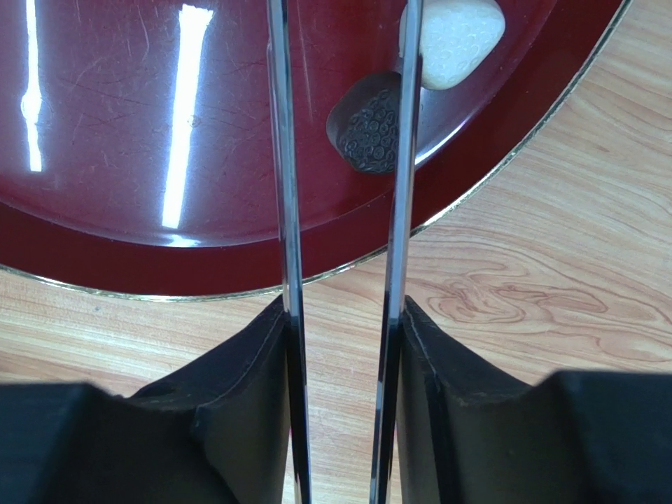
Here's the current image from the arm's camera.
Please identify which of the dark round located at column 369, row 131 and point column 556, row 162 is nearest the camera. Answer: The dark round located at column 369, row 131
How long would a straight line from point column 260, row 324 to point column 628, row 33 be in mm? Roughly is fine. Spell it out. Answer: One hundred fifty-four millimetres
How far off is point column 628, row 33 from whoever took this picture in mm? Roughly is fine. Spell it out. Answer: One hundred fifty millimetres
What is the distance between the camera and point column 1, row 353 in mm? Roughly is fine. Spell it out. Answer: Two hundred twenty-one millimetres
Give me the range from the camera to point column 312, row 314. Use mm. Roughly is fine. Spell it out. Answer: Two hundred seven millimetres
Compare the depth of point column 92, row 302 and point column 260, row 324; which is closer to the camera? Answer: Point column 260, row 324
